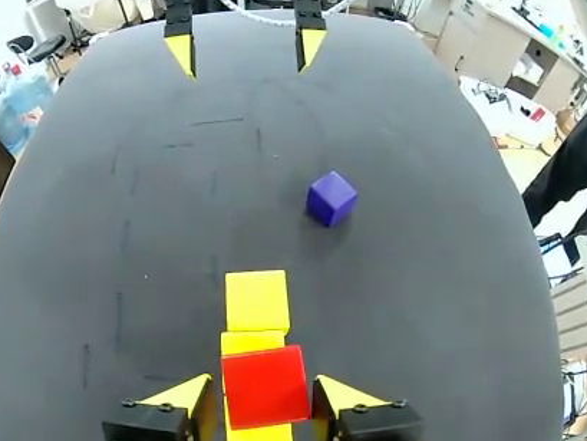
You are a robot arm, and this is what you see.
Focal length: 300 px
Tell me the distance between the red cube at column 264, row 387 and the yellow cubes at column 257, row 302.
A) 6.8 centimetres
B) 9.6 centimetres
C) 4.8 centimetres
C) 4.8 centimetres
Width across the yellow cubes, please.
A) 5.9 centimetres
B) 3.0 centimetres
B) 3.0 centimetres
Report the depth value at the red cube.
A) 27.2 centimetres
B) 10.9 centimetres
C) 17.2 centimetres
D) 42.9 centimetres
B) 10.9 centimetres
How much distance separates the camera from the yellow cubes?
A) 14.8 centimetres
B) 25.5 centimetres
A) 14.8 centimetres
